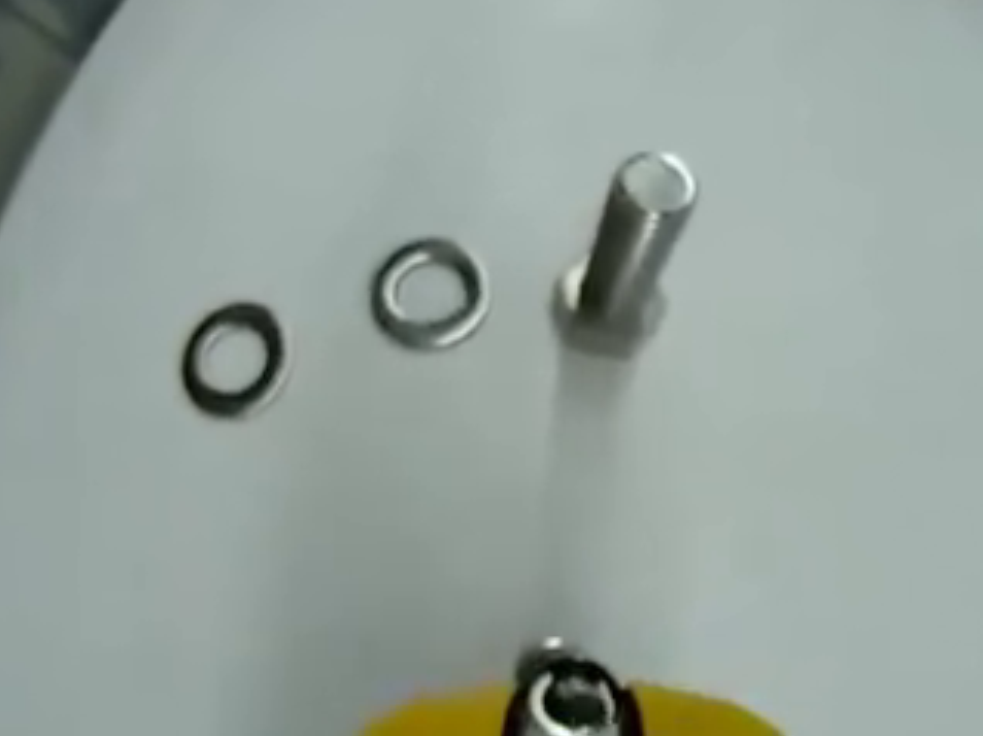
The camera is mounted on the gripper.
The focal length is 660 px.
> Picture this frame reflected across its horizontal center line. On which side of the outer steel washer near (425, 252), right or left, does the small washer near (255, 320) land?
left
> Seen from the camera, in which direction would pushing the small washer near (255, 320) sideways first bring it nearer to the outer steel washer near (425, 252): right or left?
right
